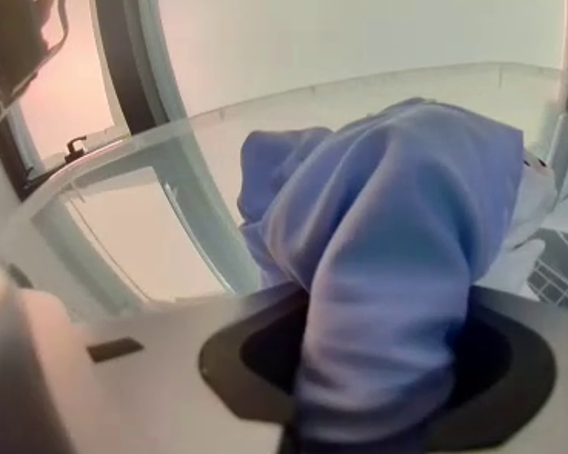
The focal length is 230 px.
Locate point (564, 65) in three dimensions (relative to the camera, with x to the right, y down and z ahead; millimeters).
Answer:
(1162, -640, 341)

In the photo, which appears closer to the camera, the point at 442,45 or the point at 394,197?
the point at 394,197

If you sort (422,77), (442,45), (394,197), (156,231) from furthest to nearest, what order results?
(156,231), (442,45), (422,77), (394,197)

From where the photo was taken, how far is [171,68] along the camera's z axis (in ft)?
2.025

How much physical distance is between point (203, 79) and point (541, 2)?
1.296 metres

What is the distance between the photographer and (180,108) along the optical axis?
0.691 metres

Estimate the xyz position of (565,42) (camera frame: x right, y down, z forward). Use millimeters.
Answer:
(1124, -721, 274)

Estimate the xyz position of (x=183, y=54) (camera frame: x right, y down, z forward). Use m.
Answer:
(-0.335, -0.472, 0.589)

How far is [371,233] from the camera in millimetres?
71

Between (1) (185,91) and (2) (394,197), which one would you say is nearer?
(2) (394,197)

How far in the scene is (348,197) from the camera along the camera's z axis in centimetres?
8.3

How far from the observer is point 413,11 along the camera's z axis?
1.353 ft

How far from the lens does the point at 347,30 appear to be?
488 mm

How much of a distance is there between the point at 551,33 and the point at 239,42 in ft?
4.057

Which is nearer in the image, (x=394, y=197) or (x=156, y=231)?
(x=394, y=197)

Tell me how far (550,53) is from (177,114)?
148.6 centimetres

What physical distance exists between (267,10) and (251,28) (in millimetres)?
68

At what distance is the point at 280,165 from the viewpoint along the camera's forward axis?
12.7cm

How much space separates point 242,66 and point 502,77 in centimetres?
65.7

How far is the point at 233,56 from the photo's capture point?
578 mm

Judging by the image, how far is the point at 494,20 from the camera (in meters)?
0.351

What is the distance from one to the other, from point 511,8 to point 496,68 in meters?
0.672

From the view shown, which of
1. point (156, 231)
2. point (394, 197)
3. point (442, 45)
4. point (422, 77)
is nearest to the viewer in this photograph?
point (394, 197)
